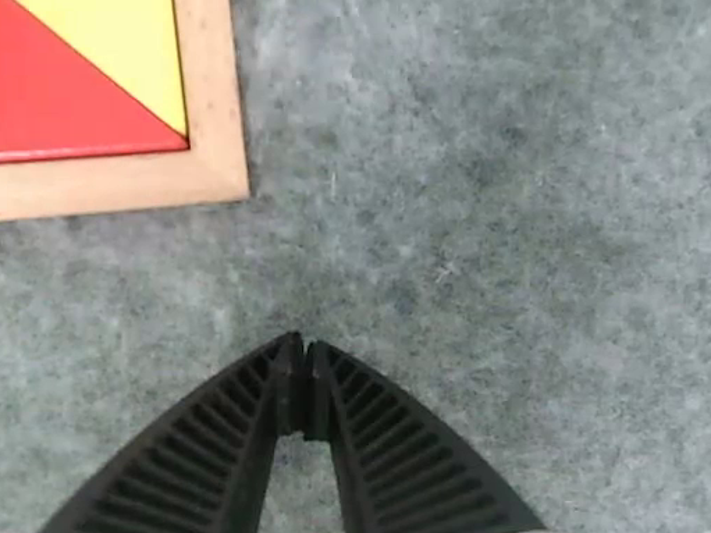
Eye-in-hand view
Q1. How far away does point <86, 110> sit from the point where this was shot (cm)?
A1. 11.3 centimetres from the camera.

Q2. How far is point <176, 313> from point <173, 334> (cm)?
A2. Just about 0.4 centimetres.

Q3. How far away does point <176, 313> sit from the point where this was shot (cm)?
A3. Looks like 12.7 centimetres.

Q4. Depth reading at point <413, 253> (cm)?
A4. Roughly 13.4 centimetres.

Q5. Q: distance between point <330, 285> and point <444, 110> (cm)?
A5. 4.4 centimetres or so.

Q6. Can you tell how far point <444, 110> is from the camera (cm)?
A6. 13.3 centimetres, roughly.

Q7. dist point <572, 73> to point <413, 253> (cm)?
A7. Around 5.3 centimetres, point to point.

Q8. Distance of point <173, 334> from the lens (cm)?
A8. It's about 12.7 centimetres away.

